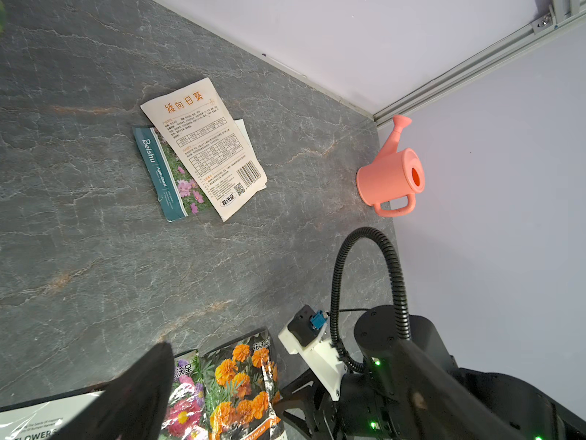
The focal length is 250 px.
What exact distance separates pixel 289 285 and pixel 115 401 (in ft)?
1.160

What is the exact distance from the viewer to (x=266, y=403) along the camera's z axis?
1.125 feet

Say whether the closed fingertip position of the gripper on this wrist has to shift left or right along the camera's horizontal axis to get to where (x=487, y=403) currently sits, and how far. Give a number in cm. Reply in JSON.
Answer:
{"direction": "right", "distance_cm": 15.5}

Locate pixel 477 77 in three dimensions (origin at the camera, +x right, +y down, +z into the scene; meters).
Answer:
(0.438, -0.319, 0.616)

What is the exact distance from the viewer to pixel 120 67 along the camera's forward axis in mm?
294

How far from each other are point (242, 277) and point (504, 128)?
65.5 cm

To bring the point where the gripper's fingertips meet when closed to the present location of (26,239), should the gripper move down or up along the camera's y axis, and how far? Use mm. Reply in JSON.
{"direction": "up", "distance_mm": 32}

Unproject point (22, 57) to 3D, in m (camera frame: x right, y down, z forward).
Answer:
(-0.276, -0.155, 0.233)

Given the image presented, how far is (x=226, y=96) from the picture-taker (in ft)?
1.301

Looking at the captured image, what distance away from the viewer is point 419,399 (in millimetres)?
83

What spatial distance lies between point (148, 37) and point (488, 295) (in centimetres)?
81.6

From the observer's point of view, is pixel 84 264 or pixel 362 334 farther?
pixel 84 264

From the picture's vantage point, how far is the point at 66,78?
10.02 inches

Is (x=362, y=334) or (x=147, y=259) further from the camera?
(x=147, y=259)

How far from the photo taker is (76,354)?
8.80 inches

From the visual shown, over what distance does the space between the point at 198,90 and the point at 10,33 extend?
19.1 cm

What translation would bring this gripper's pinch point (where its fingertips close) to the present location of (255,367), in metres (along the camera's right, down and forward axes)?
(-0.046, 0.142, 0.246)

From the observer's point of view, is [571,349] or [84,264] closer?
[84,264]

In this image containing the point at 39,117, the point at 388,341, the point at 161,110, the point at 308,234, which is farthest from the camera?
the point at 308,234

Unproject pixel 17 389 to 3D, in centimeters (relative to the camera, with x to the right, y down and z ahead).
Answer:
(-23.3, 13.4, 19.5)

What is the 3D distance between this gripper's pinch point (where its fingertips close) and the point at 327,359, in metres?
0.191

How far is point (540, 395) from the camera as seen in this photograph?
0.200m

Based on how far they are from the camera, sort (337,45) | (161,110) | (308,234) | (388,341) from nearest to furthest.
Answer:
(388,341) → (161,110) → (308,234) → (337,45)

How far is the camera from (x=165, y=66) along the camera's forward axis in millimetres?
335

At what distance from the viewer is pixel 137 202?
0.923ft

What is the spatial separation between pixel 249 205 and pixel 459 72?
61.5 centimetres

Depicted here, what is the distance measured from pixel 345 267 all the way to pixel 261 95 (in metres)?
0.357
